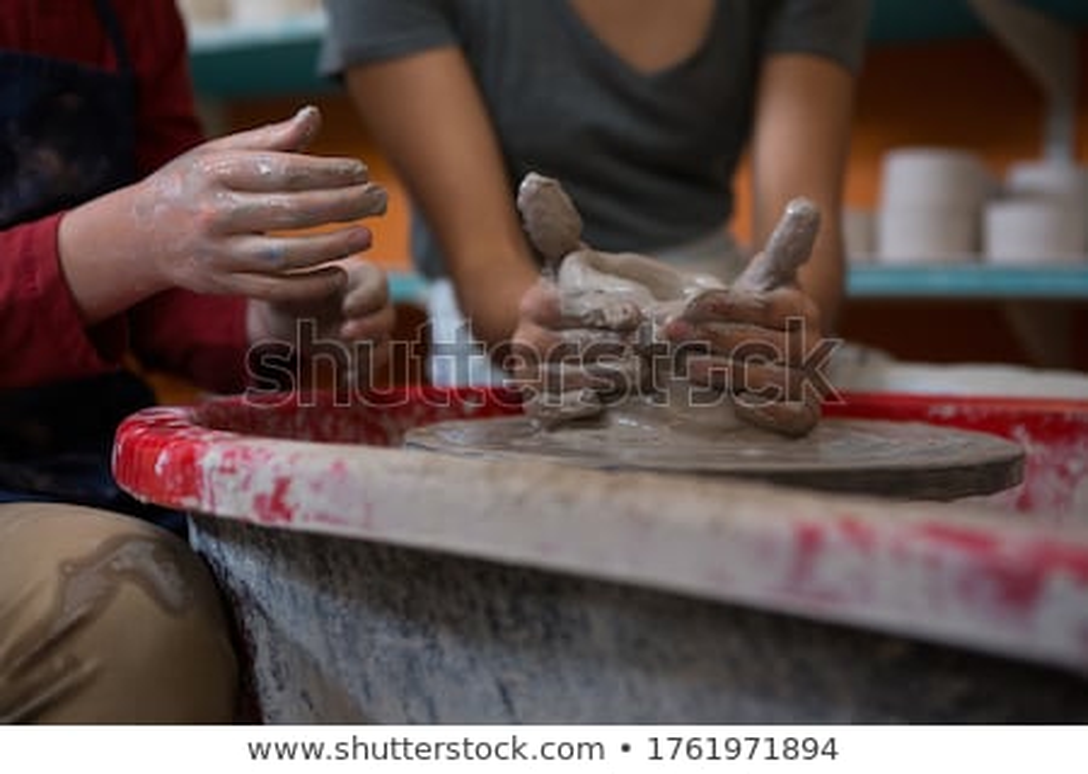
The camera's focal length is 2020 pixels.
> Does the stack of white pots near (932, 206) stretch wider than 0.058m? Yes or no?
Yes.
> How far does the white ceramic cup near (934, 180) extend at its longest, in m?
0.11m.
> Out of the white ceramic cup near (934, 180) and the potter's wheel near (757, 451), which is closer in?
The potter's wheel.
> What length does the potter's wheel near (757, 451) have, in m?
0.30m.
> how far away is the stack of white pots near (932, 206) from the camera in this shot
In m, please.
1.98m.
